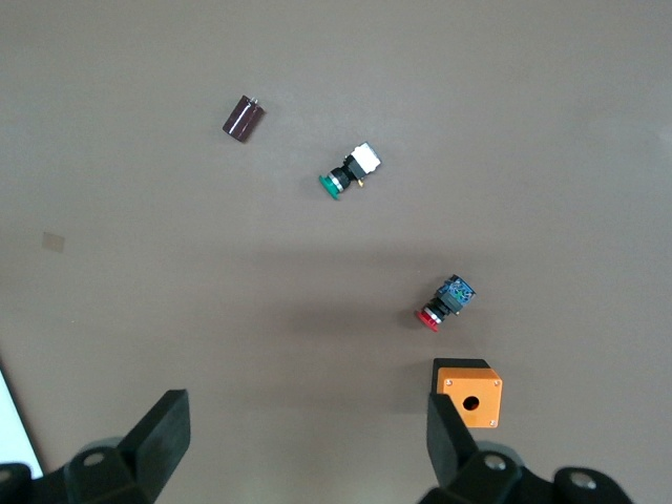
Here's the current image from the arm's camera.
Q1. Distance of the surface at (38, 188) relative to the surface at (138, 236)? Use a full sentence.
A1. Measured in 3D, the distance from the surface at (138, 236) to the surface at (38, 188) is 14.7 cm.

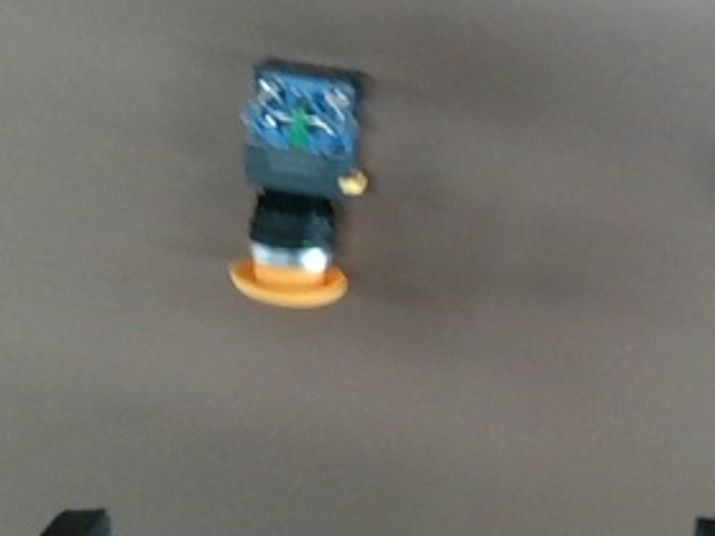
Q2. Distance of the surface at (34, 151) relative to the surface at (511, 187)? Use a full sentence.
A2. Measured in 3D, the distance from the surface at (511, 187) to the surface at (34, 151) is 16.9 cm.

